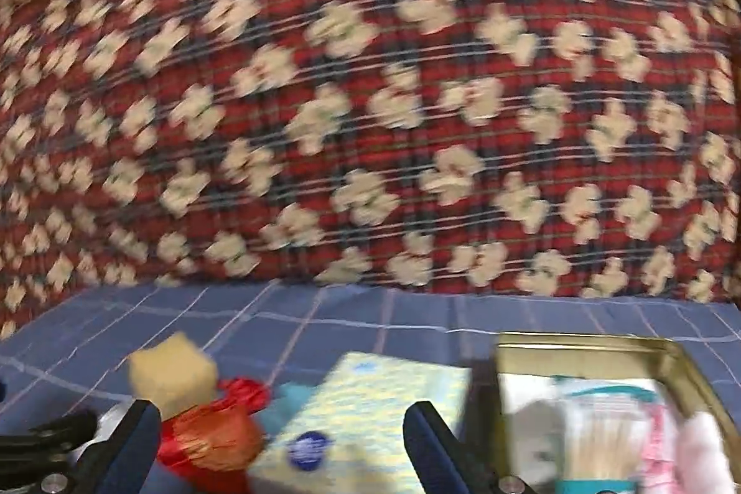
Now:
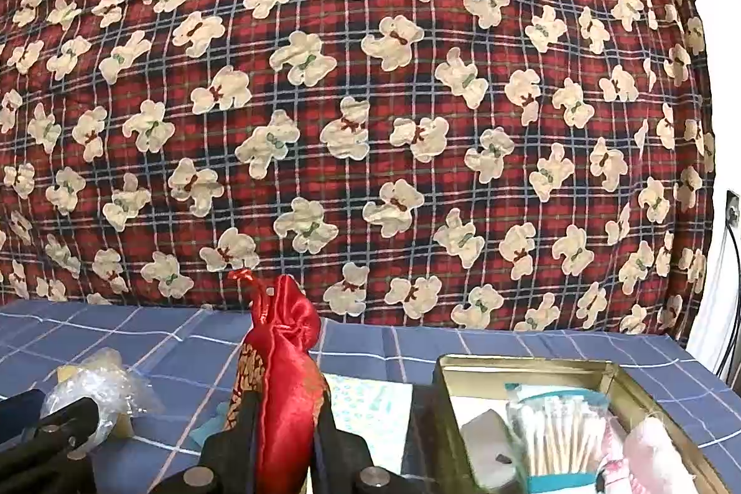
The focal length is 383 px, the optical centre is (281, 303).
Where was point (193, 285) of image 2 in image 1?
[259, 262]
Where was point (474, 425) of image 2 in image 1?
[521, 416]
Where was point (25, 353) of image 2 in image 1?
[97, 341]
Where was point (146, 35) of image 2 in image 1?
[181, 22]
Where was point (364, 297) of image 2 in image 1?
[429, 266]
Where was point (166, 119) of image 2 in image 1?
[214, 103]
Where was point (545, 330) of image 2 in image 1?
[612, 297]
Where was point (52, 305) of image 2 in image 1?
[122, 291]
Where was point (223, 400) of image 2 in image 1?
[287, 380]
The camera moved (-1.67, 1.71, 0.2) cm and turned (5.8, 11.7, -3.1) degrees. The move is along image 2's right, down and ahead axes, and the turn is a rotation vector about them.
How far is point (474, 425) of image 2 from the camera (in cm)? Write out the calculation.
In image 1: (521, 416)
Lens distortion: too large to triangulate
Depth: about 18.5 cm
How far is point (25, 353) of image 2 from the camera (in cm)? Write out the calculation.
In image 1: (97, 341)
Lens distortion: too large to triangulate
Depth: about 38.1 cm
